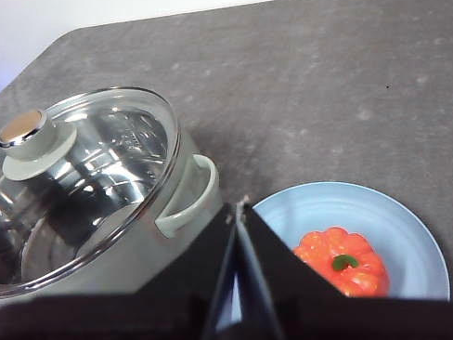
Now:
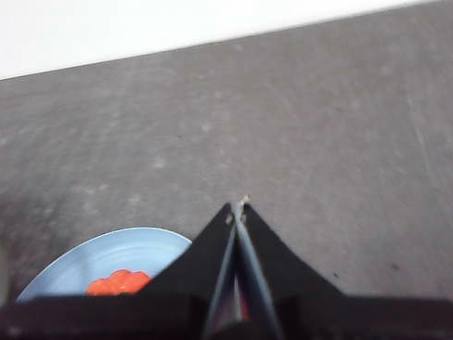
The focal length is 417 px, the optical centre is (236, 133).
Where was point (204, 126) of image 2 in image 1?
[419, 78]
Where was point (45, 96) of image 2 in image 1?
[244, 30]
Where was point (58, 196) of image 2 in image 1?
[260, 134]
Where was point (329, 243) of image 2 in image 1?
out of view
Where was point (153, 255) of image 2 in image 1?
[360, 214]
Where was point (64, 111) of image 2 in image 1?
[263, 47]
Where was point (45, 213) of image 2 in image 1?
[248, 149]
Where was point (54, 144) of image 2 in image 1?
[254, 81]
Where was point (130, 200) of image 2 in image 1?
[332, 150]
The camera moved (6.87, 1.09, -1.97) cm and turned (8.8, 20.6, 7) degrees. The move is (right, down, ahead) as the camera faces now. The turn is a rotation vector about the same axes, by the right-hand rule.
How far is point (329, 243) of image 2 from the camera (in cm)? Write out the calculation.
Match in image 1: out of view, so can't triangulate
Depth ≈ 40.6 cm
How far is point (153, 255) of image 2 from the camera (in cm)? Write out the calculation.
Match in image 1: (360, 214)
Lens distortion: small
With the camera's turn undone = (360, 214) rotated by (-8.8, -20.6, -7) degrees = (221, 272)
Shift in x = 221 - 153 = 68 px
Pixels from centre = 221 - 236 = -15 px
Depth = (focal length · move right - pixels from centre · move ahead) / shift = (417 · 6.87 - (-15) · (-1.97)) / 68 = (2864.79 - 29.55) / 68 = 2835.24 / 68 = 41.7 cm
